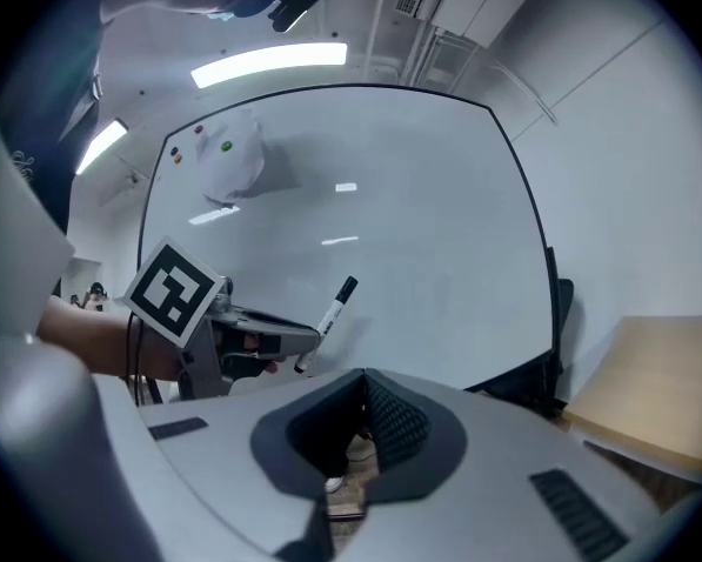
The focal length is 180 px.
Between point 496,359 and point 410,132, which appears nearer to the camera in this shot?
point 496,359

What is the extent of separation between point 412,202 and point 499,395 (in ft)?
3.630

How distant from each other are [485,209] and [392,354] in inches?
16.53

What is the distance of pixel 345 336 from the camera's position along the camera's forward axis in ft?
1.103

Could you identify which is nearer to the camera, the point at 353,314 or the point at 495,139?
the point at 353,314

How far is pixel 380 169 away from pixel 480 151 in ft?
1.116

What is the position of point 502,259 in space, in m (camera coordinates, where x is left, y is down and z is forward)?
(-0.376, -0.057, 0.354)

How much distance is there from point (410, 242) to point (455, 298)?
0.506 ft

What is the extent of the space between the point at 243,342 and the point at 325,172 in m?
0.371

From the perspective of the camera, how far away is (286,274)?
34.3cm

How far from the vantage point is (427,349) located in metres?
0.335

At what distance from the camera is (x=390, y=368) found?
1.086 ft

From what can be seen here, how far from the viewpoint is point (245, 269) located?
34.3cm

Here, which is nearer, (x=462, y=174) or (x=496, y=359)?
(x=496, y=359)

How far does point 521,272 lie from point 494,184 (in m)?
0.256

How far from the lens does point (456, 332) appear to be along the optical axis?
0.338m

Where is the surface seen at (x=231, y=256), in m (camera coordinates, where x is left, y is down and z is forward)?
(0.258, -0.052, 0.345)

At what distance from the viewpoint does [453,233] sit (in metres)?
0.356

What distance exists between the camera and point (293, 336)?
17.5cm

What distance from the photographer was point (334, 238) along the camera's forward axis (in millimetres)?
350

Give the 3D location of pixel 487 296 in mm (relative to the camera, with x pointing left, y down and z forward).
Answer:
(-316, 36, 345)
